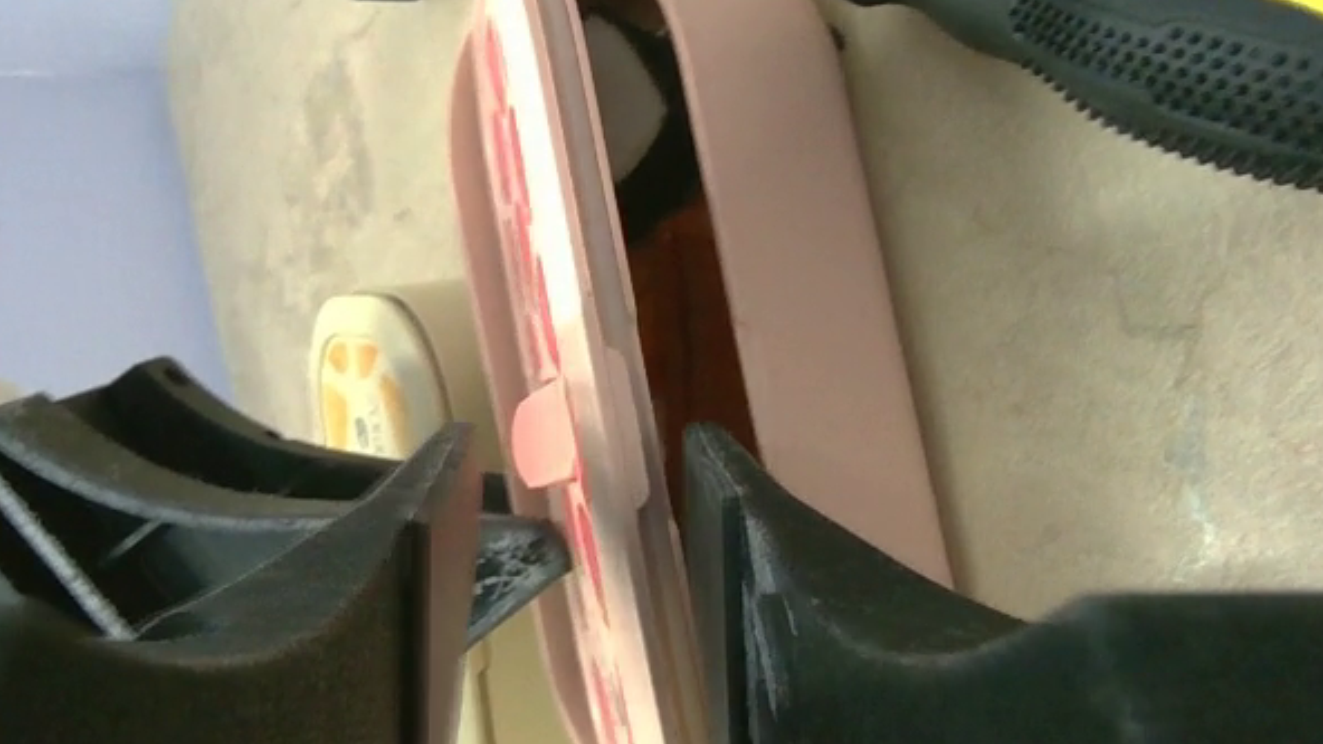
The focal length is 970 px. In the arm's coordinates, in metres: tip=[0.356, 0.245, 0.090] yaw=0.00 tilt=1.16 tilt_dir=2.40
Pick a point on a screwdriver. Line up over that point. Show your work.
Screwdriver: pixel (1281, 41)
Going straight down, the gripper lands at: (912, 418)
Error right in the picture ≈ 0.071 m
Error up in the picture ≈ 0.061 m
Picture right, in the arm's axes = (cos(yaw), sin(yaw)) = (cos(0.00), sin(0.00)) = (1.000, 0.000)
Picture up, in the arm's axes = (-sin(yaw), cos(yaw)) = (0.000, 1.000)
Move = error right × picture right + error up × picture up = 0.071 × (1.000, 0.000) + 0.061 × (0.000, 1.000) = (0.071, 0.061) m
New position = tip + move = (0.356, 0.245) + (0.071, 0.061) = (0.427, 0.306) m
Distance to move = √(0.071² + 0.061²) = 0.094 m
Lined up to begin with (within 0.02 m)? 0.094 ≥ 0.02, so no
